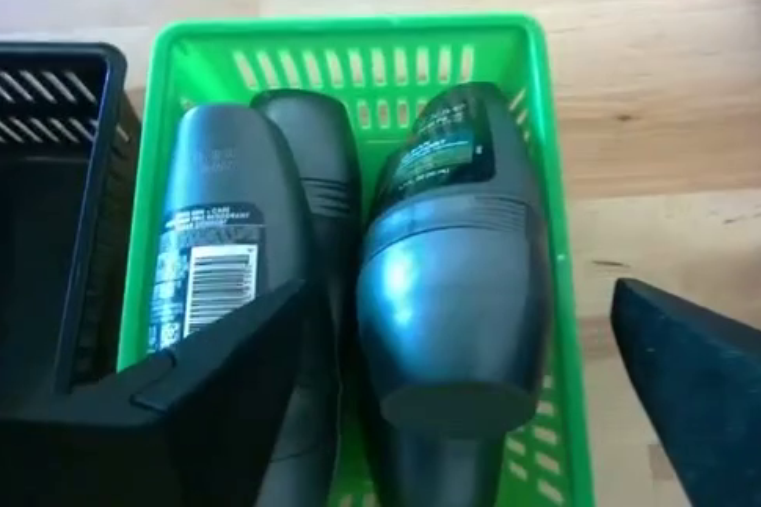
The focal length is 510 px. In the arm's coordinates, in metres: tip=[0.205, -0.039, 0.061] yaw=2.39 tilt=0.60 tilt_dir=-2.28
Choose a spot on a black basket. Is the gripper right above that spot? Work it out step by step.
Black basket: pixel (29, 116)
Where the gripper would land: (473, 311)
Gap right in the picture: about -0.151 m
Gap up in the picture: about 0.069 m
Picture right, in the arm's axes = (cos(yaw), sin(yaw)) = (cos(2.39), sin(2.39)) = (-0.731, 0.683)
Picture up, in the arm's axes = (-sin(yaw), cos(yaw)) = (-0.683, -0.731)
Move = gap right * picture right + gap up * picture up = -0.151 * (-0.731, 0.683) + 0.069 * (-0.683, -0.731) = (0.063, -0.154) m
Target = tip + move = (0.205, -0.039) + (0.063, -0.154) = (0.268, -0.193) m
Distance to move = sqrt(0.063^2 + (-0.154)^2) = 0.166 m
Lined up (within 0.02 m)? 0.166 >= 0.02, so no
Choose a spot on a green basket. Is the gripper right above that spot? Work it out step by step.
Green basket: pixel (382, 62)
Where the gripper would land: (473, 311)
Gap right in the picture: about -0.026 m
Gap up in the picture: about 0.081 m
Picture right, in the arm's axes = (cos(yaw), sin(yaw)) = (cos(2.39), sin(2.39)) = (-0.731, 0.683)
Picture up, in the arm's axes = (-sin(yaw), cos(yaw)) = (-0.683, -0.731)
Move = gap right * picture right + gap up * picture up = -0.026 * (-0.731, 0.683) + 0.081 * (-0.683, -0.731) = (-0.036, -0.077) m
Target = tip + move = (0.205, -0.039) + (-0.036, -0.077) = (0.169, -0.116) m
Distance to move = sqrt((-0.036)^2 + (-0.077)^2) = 0.085 m
Lined up (within 0.02 m)? 0.085 >= 0.02, so no
